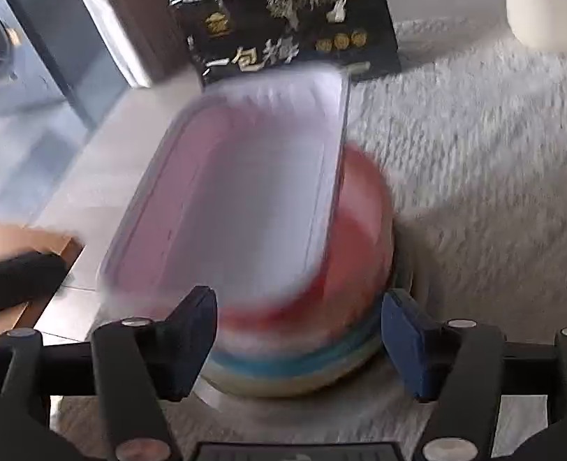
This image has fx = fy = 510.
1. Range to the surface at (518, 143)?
About 43.8 cm
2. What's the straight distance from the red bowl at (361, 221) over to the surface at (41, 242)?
About 25.8 cm
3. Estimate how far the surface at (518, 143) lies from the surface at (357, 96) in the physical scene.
About 19.8 cm
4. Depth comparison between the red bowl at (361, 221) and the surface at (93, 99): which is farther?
The surface at (93, 99)
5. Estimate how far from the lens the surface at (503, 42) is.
About 54.1 cm
